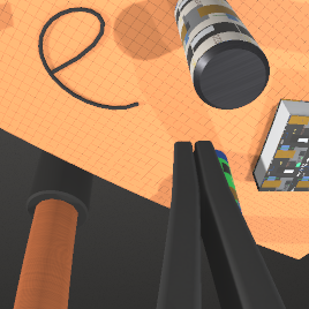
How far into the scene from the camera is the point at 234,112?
1.347 ft

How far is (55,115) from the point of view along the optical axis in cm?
40.3

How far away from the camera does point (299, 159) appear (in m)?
0.42

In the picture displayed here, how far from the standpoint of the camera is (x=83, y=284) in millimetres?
2374

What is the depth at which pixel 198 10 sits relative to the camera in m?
0.26

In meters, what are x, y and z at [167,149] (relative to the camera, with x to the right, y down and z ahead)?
(0.016, -0.006, 0.443)

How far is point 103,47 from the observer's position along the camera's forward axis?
349mm

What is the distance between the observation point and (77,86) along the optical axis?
0.38m

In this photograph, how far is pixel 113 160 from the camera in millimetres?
453

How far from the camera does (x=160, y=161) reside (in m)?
0.46
